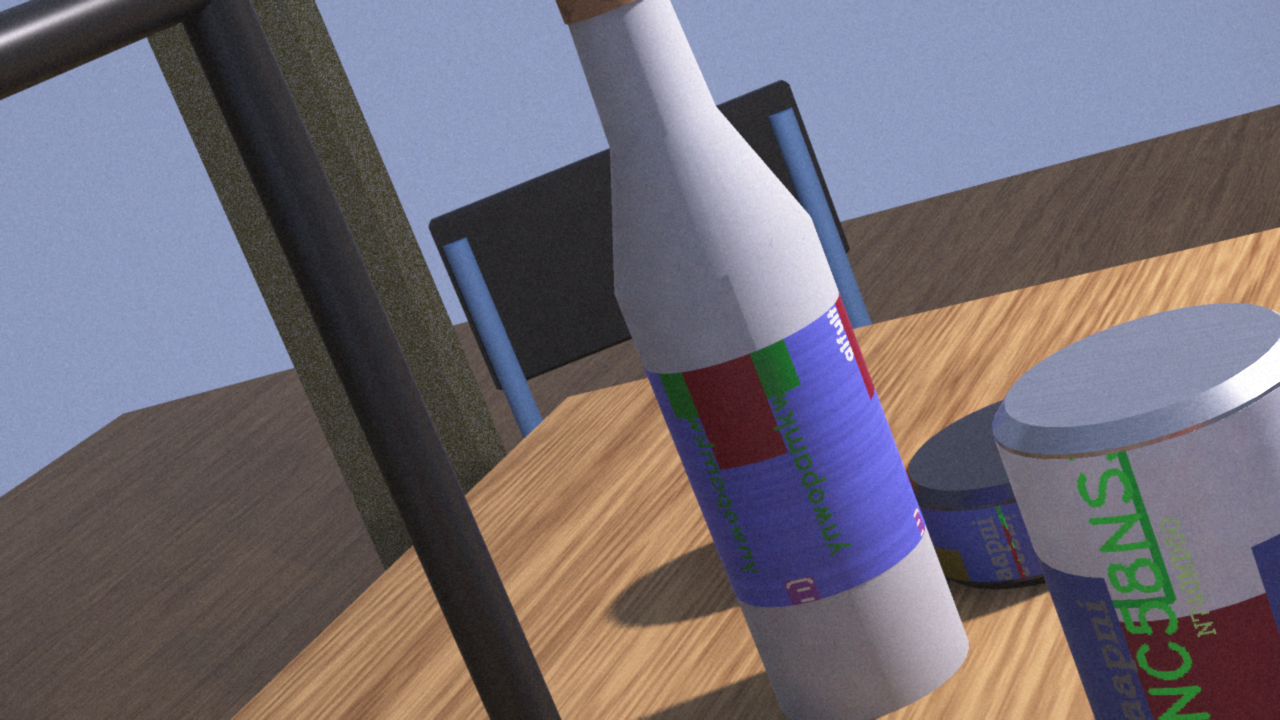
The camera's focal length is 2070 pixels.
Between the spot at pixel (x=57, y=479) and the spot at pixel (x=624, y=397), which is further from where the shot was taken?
spot at pixel (x=57, y=479)
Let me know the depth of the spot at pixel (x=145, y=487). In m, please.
5.511
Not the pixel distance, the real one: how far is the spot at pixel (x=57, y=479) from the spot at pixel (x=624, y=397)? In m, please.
5.309
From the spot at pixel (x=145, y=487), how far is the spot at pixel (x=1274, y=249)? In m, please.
4.930
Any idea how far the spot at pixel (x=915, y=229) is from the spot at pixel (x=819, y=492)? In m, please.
4.472
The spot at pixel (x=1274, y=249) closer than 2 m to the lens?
yes
